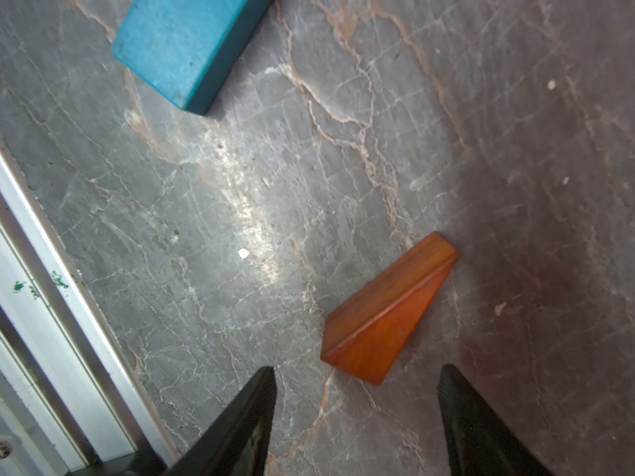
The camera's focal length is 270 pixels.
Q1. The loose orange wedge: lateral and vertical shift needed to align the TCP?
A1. 12 mm right, 19 mm up.

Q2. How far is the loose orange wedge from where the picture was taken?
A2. 98 mm.

